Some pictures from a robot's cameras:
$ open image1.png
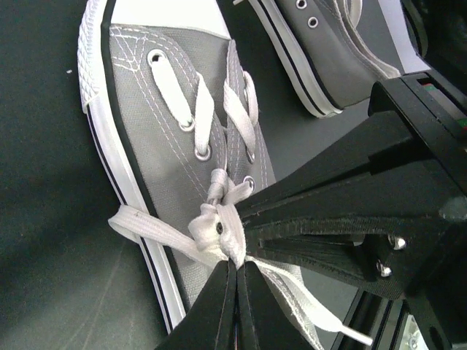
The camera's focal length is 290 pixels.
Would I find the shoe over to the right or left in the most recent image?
right
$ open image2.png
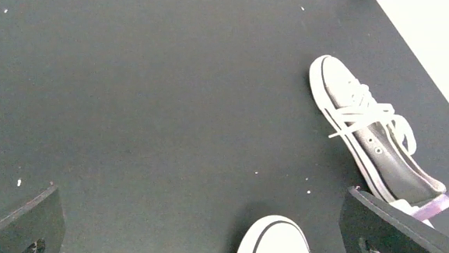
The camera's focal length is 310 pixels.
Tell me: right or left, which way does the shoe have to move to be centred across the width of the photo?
left
